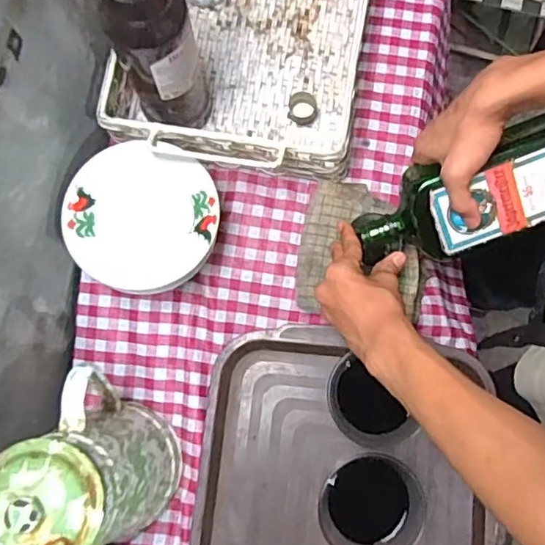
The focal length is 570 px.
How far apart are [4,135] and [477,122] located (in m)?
0.393

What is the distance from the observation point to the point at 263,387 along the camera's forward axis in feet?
2.062

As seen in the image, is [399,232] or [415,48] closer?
[399,232]

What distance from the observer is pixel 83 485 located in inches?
17.36

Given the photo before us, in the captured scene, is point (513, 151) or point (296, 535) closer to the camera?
point (513, 151)

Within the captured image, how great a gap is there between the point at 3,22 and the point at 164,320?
32.0 cm

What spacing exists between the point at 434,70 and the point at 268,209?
10.28 inches

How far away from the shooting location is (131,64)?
0.546 meters

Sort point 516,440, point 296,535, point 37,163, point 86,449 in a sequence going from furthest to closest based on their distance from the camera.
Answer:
point 296,535
point 37,163
point 86,449
point 516,440

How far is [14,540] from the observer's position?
42.4 cm

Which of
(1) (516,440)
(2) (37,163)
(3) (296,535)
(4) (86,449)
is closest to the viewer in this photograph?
(1) (516,440)

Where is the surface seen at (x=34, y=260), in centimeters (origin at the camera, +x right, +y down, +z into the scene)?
(-22.5, -1.3, 56.3)

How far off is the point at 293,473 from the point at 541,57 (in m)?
0.465

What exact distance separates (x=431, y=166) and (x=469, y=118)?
2.96 inches

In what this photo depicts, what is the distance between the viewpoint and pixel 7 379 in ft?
1.823

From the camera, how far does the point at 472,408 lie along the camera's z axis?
0.368 meters

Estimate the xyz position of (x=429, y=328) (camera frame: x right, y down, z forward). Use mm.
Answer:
(175, 62, 625)

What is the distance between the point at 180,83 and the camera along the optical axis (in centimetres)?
55.2

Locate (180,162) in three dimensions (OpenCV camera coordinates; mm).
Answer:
(-91, -110, 573)

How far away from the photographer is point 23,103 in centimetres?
50.6

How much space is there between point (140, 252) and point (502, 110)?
0.355 metres

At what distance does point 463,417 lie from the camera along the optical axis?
366 mm
